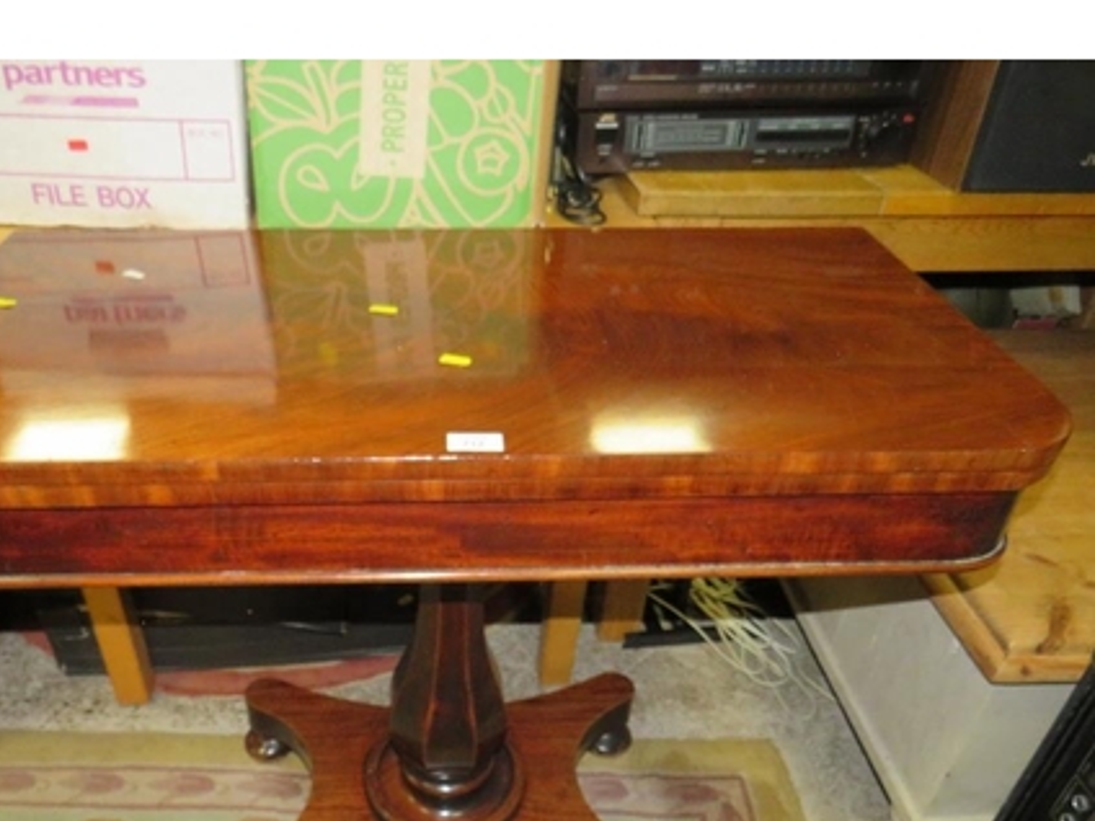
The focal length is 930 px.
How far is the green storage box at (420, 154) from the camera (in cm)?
98.6
